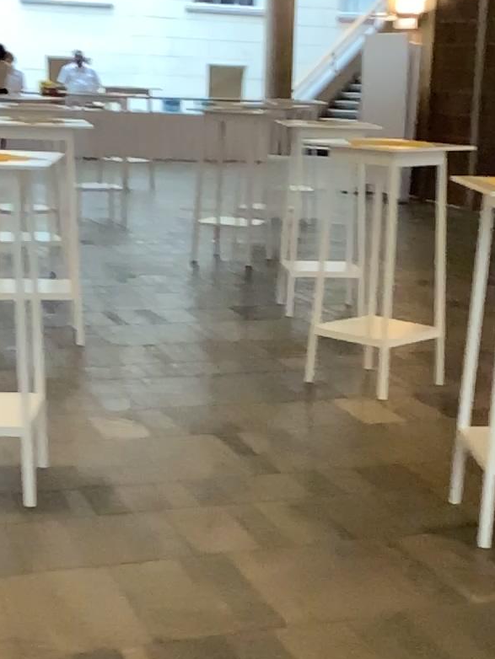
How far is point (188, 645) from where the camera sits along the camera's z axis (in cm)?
357

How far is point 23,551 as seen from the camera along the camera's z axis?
4.23 meters

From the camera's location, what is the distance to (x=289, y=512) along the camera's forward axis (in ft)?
15.2

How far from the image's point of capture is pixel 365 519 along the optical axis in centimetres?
459
